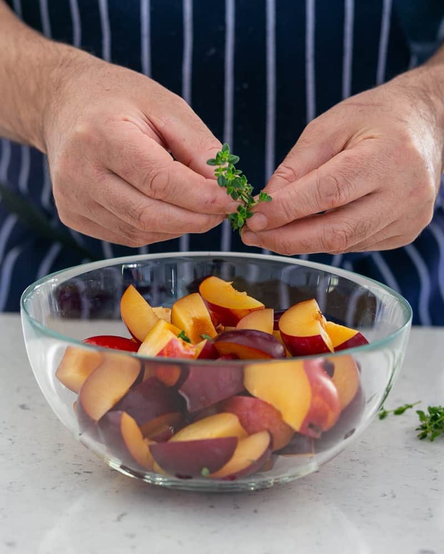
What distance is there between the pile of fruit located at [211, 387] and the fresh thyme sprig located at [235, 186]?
Around 14.6 centimetres.
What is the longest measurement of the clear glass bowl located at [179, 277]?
Around 25.1 centimetres.
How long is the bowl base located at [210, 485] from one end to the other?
Around 11.7 centimetres.
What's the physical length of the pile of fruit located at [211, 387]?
Around 15.8 centimetres.
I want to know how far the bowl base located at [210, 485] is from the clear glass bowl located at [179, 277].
Around 21.0 centimetres.
